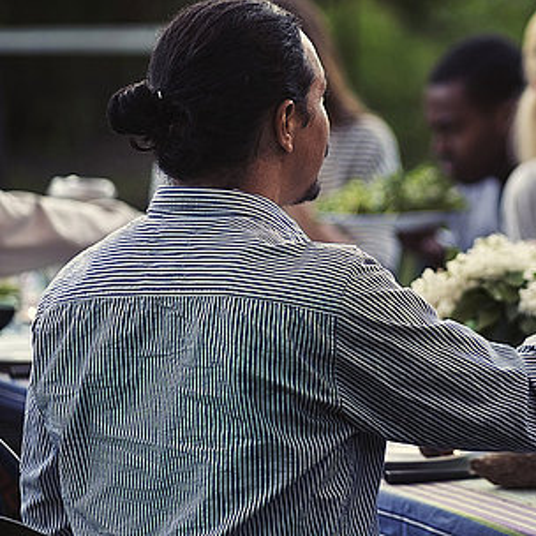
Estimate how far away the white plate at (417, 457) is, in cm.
542.9
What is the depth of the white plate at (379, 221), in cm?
857.4
